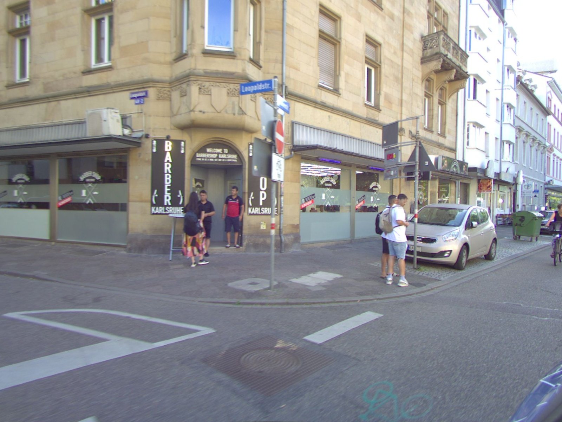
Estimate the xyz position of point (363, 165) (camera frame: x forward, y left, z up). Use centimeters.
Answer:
(1326, -309, 165)

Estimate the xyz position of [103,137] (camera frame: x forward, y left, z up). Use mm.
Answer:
(8612, 4472, 1771)

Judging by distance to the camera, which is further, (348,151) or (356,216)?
(356,216)

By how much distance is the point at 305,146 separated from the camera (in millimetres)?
9991

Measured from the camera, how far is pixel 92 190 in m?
10.2

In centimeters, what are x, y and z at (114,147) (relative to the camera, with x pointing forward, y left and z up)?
(974, 474, 174)

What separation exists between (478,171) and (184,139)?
1900 cm

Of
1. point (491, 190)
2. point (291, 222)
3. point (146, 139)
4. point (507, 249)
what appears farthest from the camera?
point (491, 190)

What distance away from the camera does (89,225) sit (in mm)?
10307

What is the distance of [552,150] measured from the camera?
137 ft

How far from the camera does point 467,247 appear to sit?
8770mm

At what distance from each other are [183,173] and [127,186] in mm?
1648

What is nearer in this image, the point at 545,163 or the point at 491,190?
the point at 491,190

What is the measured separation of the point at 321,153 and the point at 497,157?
66.3 ft

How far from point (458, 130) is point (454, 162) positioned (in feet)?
13.7

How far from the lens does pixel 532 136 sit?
1334 inches

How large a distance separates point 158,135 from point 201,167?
1.77m

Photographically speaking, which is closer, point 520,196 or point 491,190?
point 491,190

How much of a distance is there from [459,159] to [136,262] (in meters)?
15.7

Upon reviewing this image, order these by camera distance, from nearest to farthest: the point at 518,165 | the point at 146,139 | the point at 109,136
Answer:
the point at 109,136
the point at 146,139
the point at 518,165

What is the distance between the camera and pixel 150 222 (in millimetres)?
9388

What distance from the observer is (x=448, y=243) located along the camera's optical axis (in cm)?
859

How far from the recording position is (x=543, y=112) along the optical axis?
37735 millimetres
